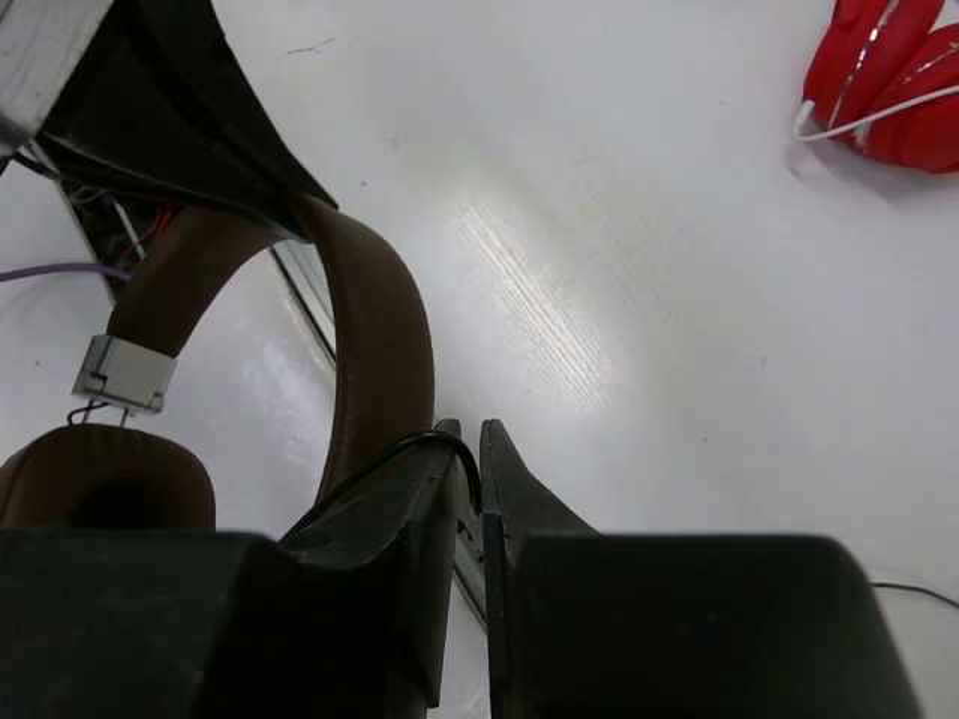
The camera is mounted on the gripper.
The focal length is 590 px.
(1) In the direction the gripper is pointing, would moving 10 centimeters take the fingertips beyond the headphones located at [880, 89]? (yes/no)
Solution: no
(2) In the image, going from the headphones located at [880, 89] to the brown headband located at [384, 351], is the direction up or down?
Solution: down
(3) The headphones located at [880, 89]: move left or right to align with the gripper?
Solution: left
